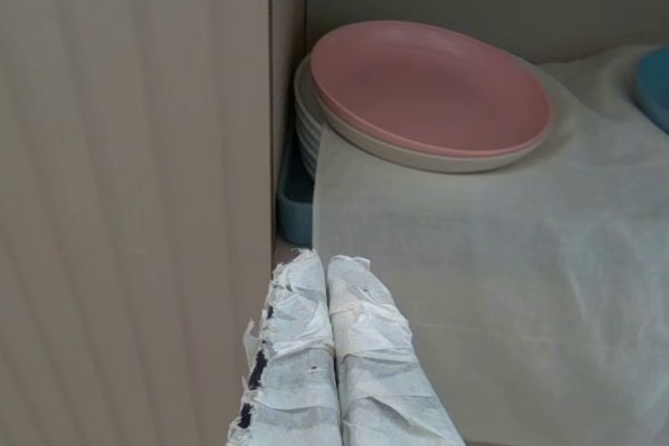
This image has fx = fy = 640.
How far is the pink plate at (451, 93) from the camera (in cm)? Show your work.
True size ~ 19.5 cm
Opposite edges: (311, 64), (549, 114)
Size in pixels = sqrt((549 - 311)**2 + (114 - 64)**2) = 243 px
Distance = focal length * true size / size in pixels = 640 * 19.5 / 243 = 51.4 cm
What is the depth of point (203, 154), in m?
0.412
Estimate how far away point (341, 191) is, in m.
0.475
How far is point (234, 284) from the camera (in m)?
0.494
